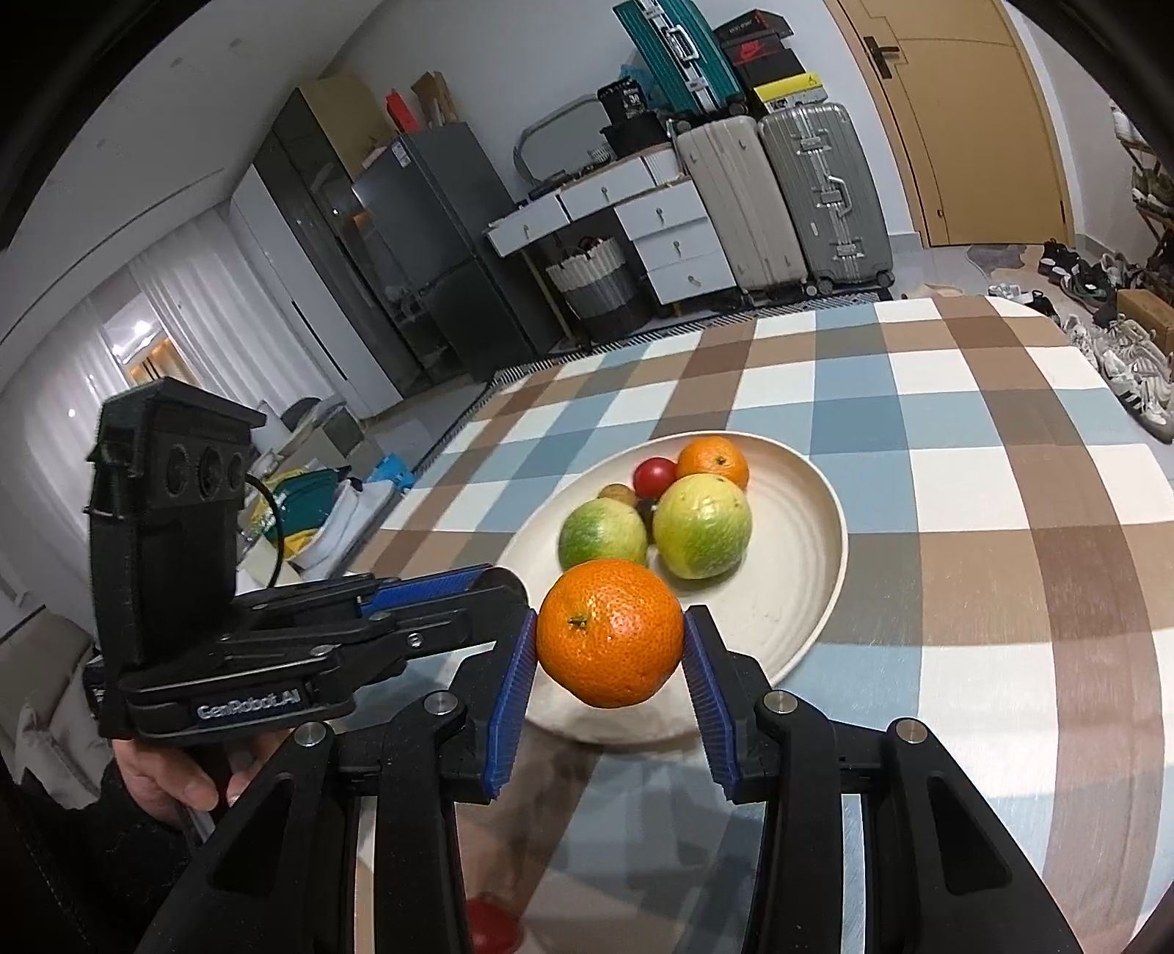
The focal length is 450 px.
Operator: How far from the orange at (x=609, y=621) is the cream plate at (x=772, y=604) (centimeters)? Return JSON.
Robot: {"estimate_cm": 12.0}
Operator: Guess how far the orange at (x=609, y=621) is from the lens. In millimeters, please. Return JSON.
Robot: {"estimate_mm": 107}
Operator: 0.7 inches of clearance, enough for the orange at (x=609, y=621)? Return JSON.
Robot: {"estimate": false}
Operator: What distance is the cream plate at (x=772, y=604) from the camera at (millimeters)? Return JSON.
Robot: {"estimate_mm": 197}
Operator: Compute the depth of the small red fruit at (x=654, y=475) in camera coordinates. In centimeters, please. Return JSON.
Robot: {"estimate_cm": 26.2}
